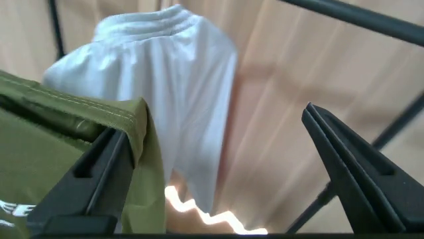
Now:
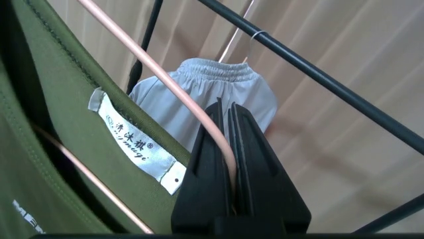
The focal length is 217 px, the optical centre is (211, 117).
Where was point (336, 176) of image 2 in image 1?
[323, 107]
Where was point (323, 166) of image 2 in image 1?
[307, 101]
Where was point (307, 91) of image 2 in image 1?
[266, 22]
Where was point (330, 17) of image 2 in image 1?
out of view
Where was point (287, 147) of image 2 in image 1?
[264, 93]
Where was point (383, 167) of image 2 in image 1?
[368, 81]
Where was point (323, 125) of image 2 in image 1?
[295, 55]
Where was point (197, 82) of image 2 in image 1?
[123, 48]
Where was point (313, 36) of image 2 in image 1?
out of view
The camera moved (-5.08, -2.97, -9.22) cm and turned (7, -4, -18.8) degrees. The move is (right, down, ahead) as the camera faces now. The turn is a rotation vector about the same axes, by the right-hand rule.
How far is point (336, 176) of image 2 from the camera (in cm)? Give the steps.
Same point in image 1: (323, 107)
Lens distortion: small
Without the rotation = (323, 107) rotated by (-7, 4, 18.8) degrees = (337, 174)
Parallax in y = 174 - 176 = -2 px, too small to triangulate
Depth ~ 69.3 cm
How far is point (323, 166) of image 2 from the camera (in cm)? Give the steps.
Same point in image 1: (307, 101)
Lens distortion: small
Without the rotation = (307, 101) rotated by (-7, 4, 18.8) degrees = (322, 163)
Parallax in y = 163 - 166 = -3 px, too small to triangulate
Depth ~ 70.0 cm
